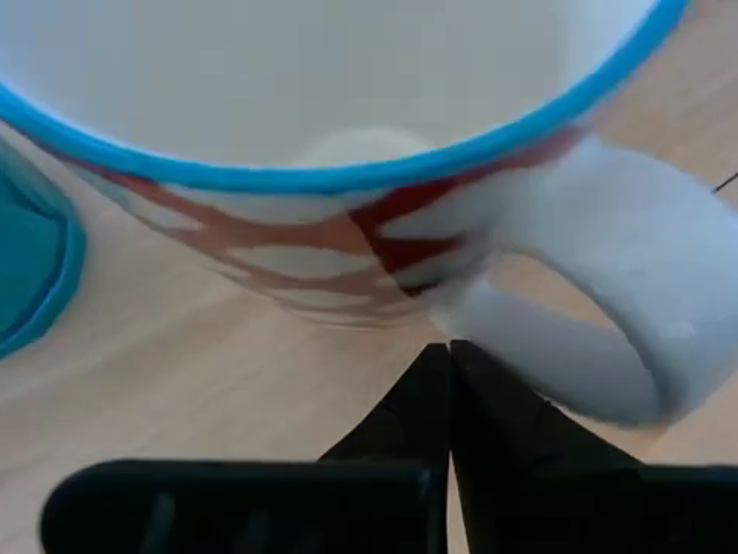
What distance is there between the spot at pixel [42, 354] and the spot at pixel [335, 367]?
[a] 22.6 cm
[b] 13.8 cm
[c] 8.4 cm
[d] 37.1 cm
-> [c]
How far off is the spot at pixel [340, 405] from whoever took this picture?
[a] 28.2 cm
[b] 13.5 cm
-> [b]
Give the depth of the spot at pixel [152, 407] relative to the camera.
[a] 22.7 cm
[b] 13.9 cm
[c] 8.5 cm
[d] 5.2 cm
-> [b]
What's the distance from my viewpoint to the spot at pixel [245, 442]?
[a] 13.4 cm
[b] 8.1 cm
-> [a]
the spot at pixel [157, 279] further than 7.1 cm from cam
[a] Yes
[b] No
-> [a]
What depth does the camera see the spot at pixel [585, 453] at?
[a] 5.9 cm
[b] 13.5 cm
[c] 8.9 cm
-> [a]
